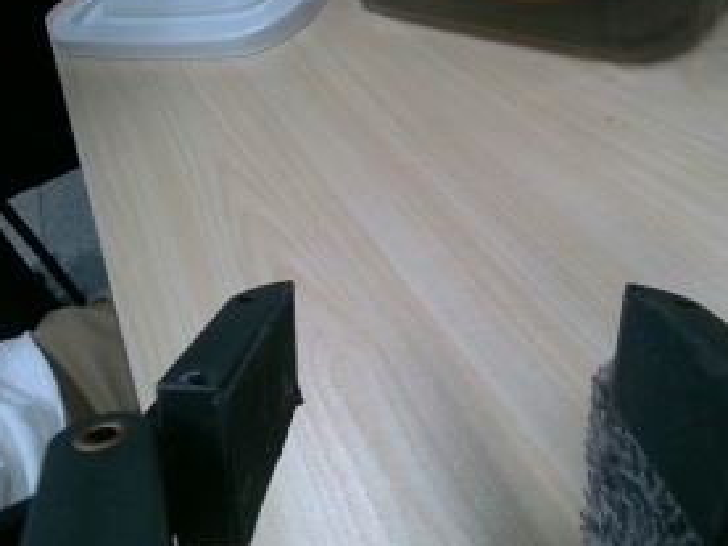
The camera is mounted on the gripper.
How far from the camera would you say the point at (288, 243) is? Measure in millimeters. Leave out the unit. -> 235
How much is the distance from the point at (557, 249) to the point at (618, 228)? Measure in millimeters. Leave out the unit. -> 21
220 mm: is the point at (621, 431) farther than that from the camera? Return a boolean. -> false
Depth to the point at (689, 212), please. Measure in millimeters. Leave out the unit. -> 177
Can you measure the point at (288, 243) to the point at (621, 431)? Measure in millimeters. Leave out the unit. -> 148
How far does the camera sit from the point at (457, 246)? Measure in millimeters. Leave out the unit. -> 204
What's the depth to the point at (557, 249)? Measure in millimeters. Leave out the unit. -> 188
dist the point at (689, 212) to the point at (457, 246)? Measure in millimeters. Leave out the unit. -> 76
